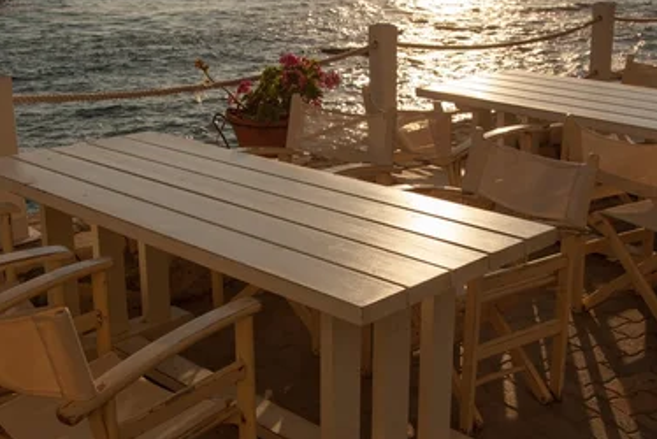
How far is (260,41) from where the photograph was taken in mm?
32586

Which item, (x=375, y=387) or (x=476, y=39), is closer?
(x=375, y=387)

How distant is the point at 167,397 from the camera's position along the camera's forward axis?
2.29 meters

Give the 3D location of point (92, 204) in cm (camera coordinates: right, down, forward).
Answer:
(-75, -5, 297)

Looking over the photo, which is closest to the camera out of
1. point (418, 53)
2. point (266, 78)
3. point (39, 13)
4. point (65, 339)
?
point (65, 339)

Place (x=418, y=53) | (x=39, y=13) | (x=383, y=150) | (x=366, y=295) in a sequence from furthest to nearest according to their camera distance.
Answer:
(x=39, y=13) → (x=418, y=53) → (x=383, y=150) → (x=366, y=295)

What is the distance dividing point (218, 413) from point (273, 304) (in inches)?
77.2

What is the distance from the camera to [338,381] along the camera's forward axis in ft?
8.17

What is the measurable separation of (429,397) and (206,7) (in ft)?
137

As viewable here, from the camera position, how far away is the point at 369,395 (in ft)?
11.2

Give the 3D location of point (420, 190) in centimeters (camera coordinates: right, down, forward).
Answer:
(35, -11, 357)

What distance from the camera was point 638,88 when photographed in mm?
5180

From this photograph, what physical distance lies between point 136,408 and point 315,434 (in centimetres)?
78

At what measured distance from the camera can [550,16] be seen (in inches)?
1692

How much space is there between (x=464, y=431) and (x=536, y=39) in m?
4.27

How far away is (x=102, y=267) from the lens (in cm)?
249

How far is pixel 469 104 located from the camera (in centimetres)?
486

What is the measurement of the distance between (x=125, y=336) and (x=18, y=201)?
85 centimetres

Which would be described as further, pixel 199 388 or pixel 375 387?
pixel 375 387

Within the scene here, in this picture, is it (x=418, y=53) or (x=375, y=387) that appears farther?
(x=418, y=53)

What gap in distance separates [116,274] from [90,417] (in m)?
1.80

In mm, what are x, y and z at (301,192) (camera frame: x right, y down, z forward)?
(-91, -91, 3110)

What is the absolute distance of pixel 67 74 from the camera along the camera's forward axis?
86.2 feet
